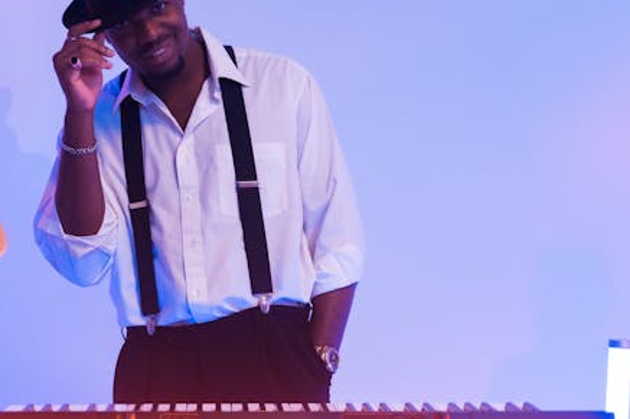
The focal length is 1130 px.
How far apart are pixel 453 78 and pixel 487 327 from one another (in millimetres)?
872

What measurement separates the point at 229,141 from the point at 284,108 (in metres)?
0.17

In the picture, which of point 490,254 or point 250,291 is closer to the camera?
point 250,291

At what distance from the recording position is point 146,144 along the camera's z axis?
2.70 meters

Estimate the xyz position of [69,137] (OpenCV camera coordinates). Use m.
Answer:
(-0.53, -0.16, 2.47)

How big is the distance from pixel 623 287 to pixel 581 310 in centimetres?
17

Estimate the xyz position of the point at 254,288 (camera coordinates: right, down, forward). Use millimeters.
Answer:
(-139, 182, 2601)

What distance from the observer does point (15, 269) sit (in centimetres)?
365

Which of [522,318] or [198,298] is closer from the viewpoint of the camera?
[198,298]

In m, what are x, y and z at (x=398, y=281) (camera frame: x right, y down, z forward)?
(0.29, 0.25, 3.87)

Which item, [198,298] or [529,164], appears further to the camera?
[529,164]

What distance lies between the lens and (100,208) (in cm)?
253

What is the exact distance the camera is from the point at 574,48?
3.97 metres

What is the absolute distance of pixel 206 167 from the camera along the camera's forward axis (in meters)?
2.68

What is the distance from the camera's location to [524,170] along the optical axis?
3.93 metres

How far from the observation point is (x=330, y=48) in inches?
151

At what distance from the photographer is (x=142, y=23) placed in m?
2.59

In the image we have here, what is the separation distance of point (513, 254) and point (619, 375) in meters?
0.68

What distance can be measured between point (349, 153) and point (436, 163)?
30 centimetres

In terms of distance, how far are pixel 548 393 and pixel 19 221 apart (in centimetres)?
190

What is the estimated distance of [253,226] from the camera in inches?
103
